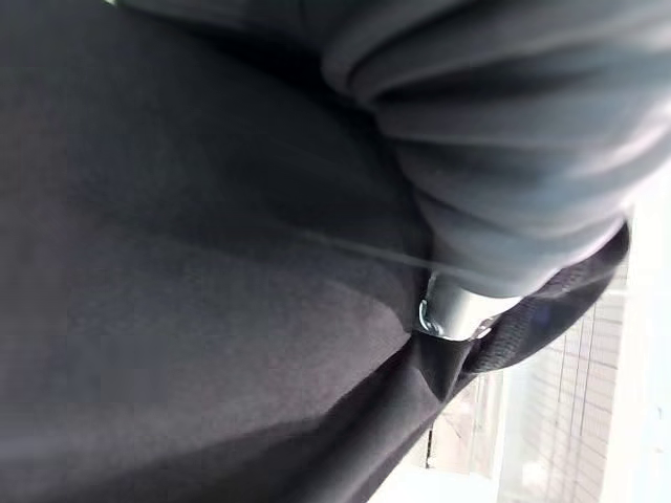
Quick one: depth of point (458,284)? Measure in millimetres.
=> 76 millimetres
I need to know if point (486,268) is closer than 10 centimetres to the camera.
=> Yes
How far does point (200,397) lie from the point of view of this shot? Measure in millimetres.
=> 63 millimetres
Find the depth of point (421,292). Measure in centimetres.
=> 8.7 centimetres
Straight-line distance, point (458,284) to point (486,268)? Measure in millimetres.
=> 8 millimetres
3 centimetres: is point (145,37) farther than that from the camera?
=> Yes
